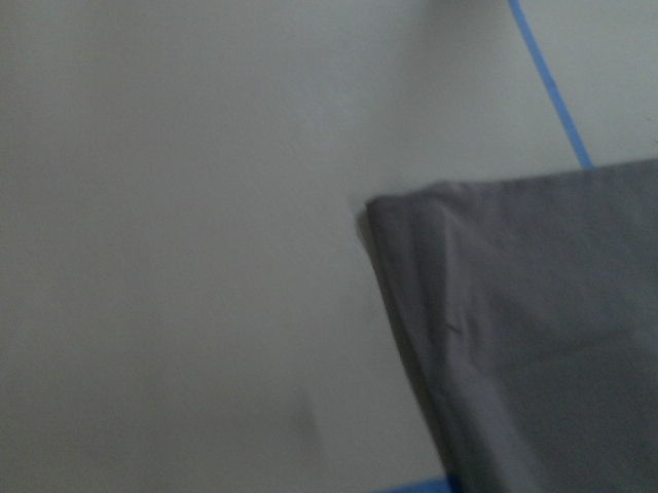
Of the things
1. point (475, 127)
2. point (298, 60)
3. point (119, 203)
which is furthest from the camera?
point (475, 127)

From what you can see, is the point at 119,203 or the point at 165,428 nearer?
the point at 165,428

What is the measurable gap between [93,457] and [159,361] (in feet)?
0.141

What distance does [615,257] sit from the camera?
313mm

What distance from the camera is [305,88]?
0.280 meters

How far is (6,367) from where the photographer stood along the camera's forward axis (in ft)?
0.610

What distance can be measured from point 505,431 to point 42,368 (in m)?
0.216

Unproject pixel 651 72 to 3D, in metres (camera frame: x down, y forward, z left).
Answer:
(-0.151, 0.405, -0.274)

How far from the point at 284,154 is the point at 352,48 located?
0.095m

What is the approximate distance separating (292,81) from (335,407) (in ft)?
0.597

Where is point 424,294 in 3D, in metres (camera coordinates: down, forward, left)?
(0.024, 0.257, -0.051)

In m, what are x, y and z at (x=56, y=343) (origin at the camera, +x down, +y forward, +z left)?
(0.038, 0.194, 0.111)

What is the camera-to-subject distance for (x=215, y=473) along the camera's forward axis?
0.644ft

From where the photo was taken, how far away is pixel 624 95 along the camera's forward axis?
381 mm

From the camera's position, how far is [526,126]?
0.329m

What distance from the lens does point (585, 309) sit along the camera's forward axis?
0.290m

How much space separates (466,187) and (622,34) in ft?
0.835

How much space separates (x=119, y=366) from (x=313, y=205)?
0.393 ft

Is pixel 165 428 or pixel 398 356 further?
pixel 398 356

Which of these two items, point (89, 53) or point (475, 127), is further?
point (475, 127)

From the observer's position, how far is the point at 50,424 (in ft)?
0.605

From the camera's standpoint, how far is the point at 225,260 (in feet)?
0.750

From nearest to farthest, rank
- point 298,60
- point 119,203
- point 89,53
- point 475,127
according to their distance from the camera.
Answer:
point 119,203, point 89,53, point 298,60, point 475,127
